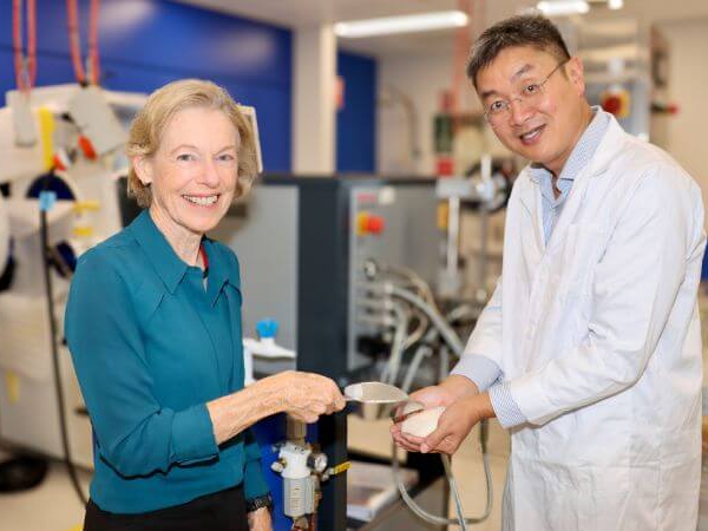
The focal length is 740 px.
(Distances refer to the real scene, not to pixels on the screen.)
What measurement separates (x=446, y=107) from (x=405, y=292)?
17.0 ft

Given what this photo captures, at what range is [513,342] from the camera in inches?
55.7

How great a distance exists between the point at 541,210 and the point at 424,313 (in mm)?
1037

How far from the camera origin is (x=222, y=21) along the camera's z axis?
19.2 ft

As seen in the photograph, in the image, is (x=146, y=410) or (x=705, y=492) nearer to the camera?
(x=146, y=410)

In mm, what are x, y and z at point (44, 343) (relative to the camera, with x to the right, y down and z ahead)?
(-1347, 341, 3207)

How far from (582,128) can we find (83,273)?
0.87 metres

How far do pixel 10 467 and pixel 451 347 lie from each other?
6.75 ft

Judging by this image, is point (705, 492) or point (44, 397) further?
point (44, 397)

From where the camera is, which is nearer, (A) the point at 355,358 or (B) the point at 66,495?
(A) the point at 355,358

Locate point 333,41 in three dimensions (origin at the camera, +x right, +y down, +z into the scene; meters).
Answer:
(-0.18, -1.96, 6.51)

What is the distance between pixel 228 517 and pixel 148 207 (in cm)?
52

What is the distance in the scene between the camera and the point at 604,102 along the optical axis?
313 centimetres

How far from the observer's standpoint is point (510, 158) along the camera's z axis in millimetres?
3045

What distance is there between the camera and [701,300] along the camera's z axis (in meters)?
2.14

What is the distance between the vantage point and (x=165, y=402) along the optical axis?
1.09 m

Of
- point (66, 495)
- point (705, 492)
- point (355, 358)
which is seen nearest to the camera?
point (705, 492)

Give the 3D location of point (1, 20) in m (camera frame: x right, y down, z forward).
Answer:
(-1.96, -1.36, 4.11)

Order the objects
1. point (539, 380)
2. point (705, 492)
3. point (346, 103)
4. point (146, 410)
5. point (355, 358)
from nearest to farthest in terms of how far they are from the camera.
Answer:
1. point (146, 410)
2. point (539, 380)
3. point (705, 492)
4. point (355, 358)
5. point (346, 103)

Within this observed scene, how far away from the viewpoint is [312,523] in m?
1.41

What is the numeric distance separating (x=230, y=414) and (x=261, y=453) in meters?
0.31

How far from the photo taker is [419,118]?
8280 mm

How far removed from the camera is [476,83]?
1.35 meters
